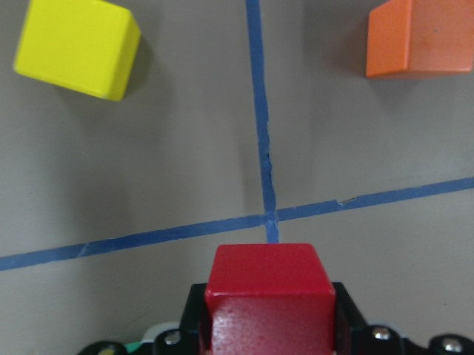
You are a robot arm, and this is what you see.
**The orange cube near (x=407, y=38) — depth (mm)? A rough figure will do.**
189 millimetres

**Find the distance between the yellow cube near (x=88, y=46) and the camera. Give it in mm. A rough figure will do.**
175 millimetres

